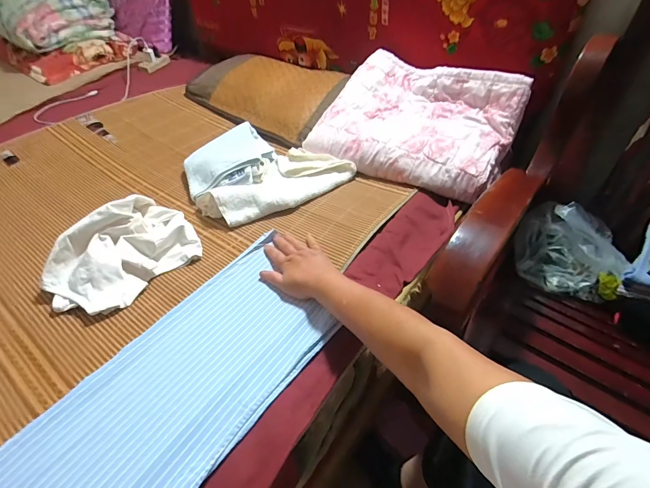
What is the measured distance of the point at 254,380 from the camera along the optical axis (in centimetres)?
47.6

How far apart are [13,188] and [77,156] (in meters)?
0.164

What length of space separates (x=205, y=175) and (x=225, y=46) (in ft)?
2.767

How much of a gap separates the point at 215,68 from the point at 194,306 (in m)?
0.958

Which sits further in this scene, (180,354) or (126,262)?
(126,262)

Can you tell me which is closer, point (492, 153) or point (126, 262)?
point (126, 262)

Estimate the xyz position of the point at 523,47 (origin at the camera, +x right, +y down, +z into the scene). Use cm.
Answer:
(45.2, -44.6, 79.4)

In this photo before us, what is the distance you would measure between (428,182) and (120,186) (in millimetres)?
735

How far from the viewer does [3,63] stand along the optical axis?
1480 mm

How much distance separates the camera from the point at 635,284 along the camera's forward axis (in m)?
0.657

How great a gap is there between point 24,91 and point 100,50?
1.171 feet

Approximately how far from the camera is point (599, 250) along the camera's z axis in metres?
0.742

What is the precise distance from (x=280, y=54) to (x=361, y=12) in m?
0.358

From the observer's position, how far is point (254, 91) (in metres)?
1.062

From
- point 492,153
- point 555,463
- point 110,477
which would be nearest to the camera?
point 555,463

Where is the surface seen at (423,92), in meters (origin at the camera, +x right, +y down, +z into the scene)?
(0.254, -0.388, 0.896)

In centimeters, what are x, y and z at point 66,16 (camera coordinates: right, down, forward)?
(-103.1, -90.6, 139.0)

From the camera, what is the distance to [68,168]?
898 millimetres

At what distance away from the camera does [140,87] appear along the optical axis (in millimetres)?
1260

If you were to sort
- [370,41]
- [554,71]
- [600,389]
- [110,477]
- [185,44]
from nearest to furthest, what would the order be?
[110,477], [600,389], [554,71], [370,41], [185,44]

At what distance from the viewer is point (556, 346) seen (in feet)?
2.102

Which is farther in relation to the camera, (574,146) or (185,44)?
(185,44)

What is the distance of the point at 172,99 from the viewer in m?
1.169
